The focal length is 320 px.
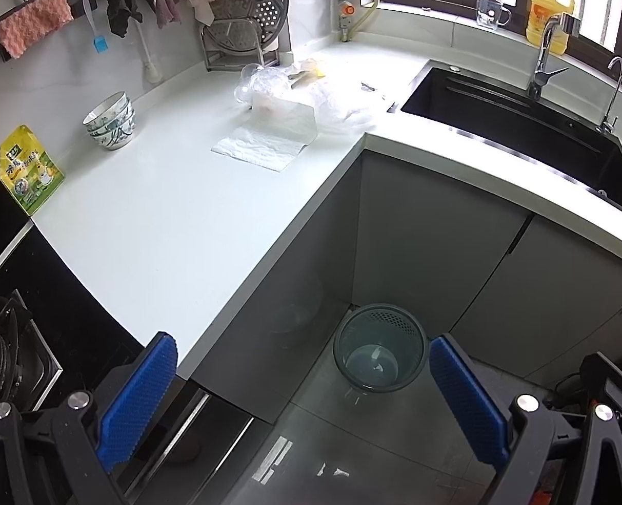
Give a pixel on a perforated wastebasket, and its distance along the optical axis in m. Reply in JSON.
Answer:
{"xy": [378, 349], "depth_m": 1.043}

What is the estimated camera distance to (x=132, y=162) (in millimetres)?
535

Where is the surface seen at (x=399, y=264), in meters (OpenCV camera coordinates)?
(0.230, 0.032, 0.795)

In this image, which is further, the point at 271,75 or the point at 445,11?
the point at 445,11

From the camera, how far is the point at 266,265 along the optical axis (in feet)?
1.283

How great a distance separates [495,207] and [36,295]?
80.2cm

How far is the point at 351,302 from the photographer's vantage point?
1.101m

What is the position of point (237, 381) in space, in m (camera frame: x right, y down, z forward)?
(-0.124, 0.221, 0.493)

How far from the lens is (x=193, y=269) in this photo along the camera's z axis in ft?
1.214

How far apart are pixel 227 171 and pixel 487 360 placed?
39.16 inches

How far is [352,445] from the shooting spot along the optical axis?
0.878 meters

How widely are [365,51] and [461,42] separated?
313 millimetres

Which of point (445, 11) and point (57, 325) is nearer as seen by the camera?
point (57, 325)

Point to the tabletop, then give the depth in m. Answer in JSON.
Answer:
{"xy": [160, 222], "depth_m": 0.424}

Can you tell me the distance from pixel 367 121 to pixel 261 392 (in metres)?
0.585

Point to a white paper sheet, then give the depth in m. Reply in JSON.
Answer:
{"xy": [261, 145], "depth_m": 0.519}

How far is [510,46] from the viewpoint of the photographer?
2.114 ft

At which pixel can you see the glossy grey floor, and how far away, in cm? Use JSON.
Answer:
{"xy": [356, 457], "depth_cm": 85.2}

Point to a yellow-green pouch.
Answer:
[27, 169]

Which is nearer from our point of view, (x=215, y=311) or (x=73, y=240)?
(x=215, y=311)

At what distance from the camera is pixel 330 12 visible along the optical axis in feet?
2.636

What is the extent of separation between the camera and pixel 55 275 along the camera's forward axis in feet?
1.231
